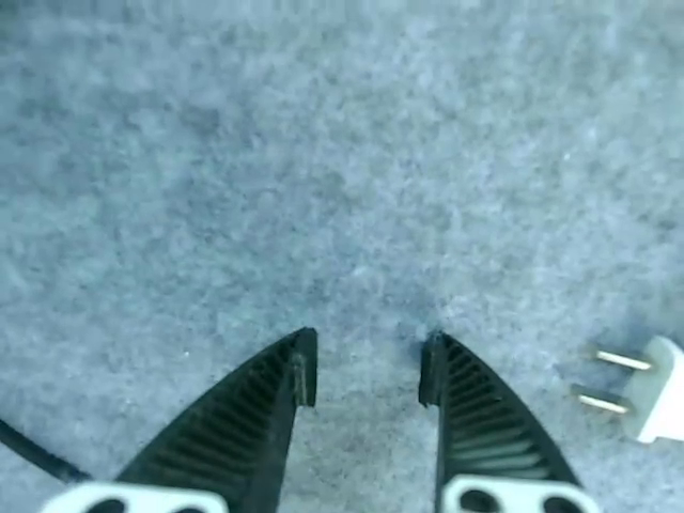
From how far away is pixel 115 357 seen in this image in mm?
118

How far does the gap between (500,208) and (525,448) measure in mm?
48

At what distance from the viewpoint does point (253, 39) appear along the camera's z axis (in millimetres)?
93

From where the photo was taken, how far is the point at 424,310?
11.4 cm

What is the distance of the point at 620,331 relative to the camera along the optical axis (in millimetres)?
116

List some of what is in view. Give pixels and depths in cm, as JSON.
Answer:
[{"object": "white two-prong plug", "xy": [640, 390], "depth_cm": 11.5}]

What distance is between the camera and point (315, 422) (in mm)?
125

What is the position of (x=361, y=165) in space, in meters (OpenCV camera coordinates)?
(0.001, -0.019, 0.101)

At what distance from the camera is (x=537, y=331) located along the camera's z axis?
0.12 m

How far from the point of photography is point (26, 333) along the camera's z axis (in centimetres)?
11.6

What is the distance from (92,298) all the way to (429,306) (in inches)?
3.10

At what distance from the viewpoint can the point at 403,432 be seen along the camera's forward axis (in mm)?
126

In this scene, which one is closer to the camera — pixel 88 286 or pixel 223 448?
pixel 223 448

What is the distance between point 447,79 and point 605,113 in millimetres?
33

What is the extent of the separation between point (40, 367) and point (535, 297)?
0.398 feet

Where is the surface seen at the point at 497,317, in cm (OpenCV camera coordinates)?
(3.4, 1.4, 11.4)
